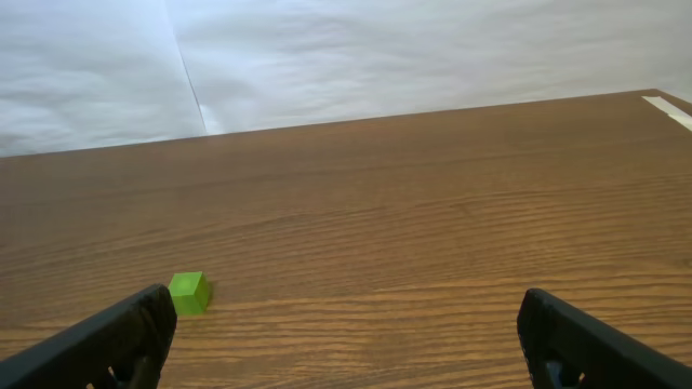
[request] Would moving the gripper 8.9 cm in its pointing direction leave it still before the green cube?
[reply] Yes.
[request] Relative to my fingertips, how far to the side is the green cube? Roughly is fine. Answer in a sentence.
[reply] Relative to the jaws, the side-to-side position of the green cube is 14 cm to the left.
